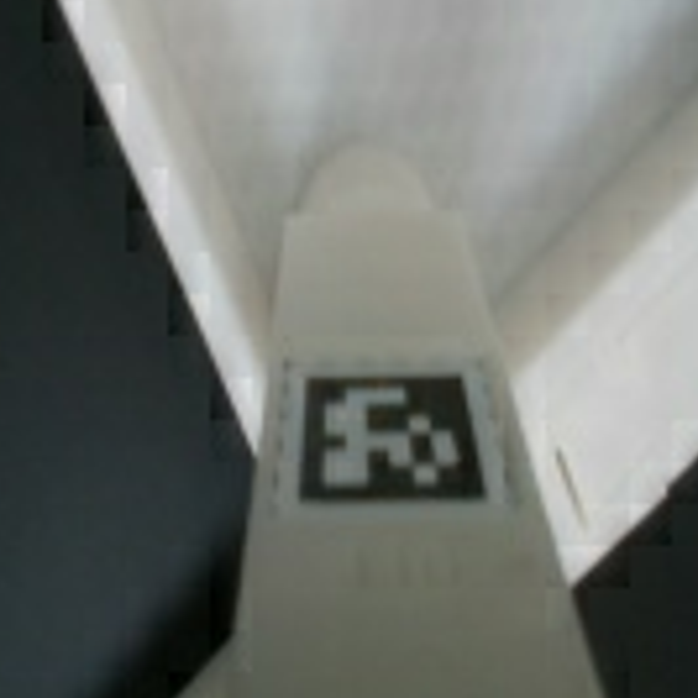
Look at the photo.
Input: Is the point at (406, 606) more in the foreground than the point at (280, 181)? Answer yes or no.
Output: Yes.
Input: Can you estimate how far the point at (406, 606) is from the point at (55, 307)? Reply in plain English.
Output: Approximately 0.128 m.
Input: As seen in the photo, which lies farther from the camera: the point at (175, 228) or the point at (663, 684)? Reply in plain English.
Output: The point at (663, 684) sits farther back.
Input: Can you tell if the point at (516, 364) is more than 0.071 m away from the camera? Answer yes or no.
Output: Yes.
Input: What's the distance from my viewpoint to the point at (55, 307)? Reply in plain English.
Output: Roughly 0.180 m from the viewpoint.
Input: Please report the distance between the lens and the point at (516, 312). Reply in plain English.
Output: About 0.173 m from the camera.
